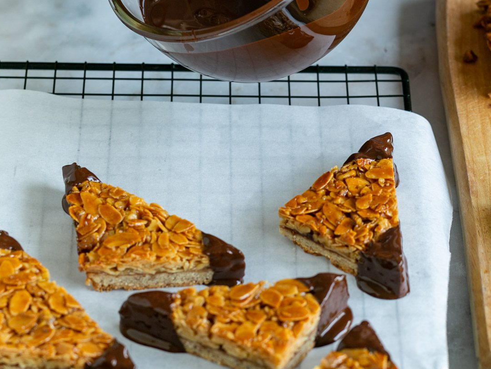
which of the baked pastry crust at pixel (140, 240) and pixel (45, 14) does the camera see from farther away pixel (45, 14)
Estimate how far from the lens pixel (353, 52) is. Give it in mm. 849 mm
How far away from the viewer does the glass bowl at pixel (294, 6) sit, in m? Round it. 0.63 m
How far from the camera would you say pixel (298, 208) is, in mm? 703 mm
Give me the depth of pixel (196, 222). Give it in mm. 715 mm
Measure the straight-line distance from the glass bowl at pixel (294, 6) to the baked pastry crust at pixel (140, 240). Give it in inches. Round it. 7 in
